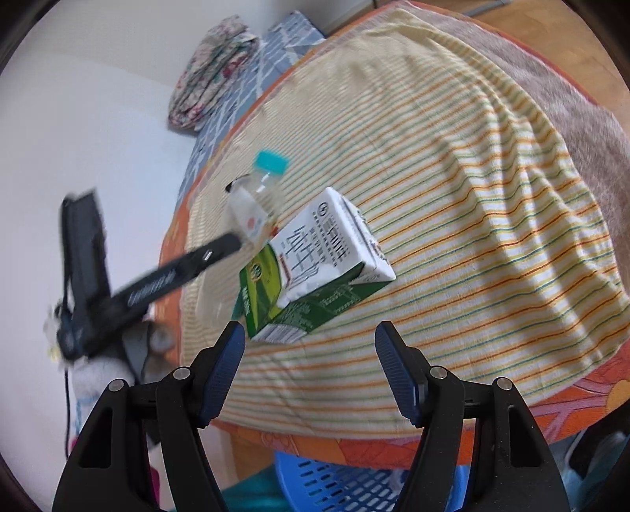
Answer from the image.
Question: How much distance separates the camera from the spot at pixel 456,384 in centimeters?
Answer: 6.3 cm

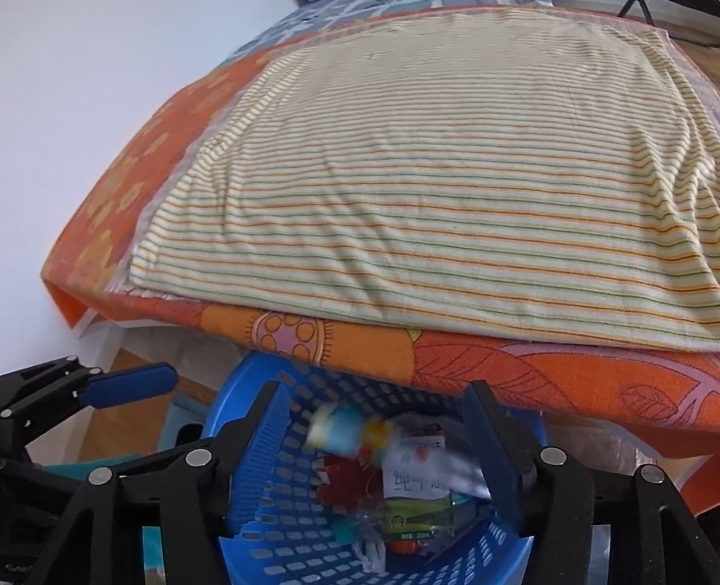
Question: How much distance separates the camera from the spot at pixel 631,253 in centimeters?
Answer: 15.5 cm

